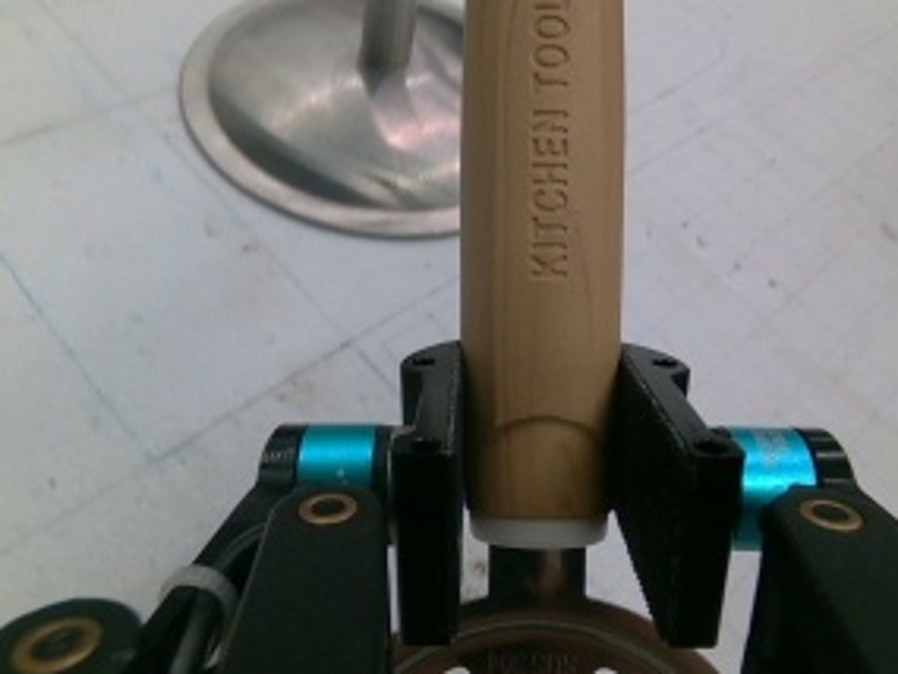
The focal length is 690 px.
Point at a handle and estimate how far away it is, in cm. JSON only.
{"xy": [543, 64], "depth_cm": 8.9}
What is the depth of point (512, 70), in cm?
8.9
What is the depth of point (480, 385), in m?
0.09
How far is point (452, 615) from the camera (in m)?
0.08
